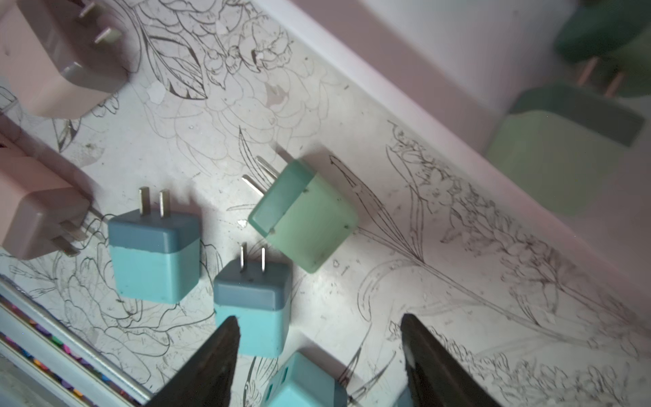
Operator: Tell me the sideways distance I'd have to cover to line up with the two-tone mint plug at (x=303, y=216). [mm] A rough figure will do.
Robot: 9 mm to the left
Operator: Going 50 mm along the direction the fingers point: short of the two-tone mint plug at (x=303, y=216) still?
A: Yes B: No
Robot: B: No
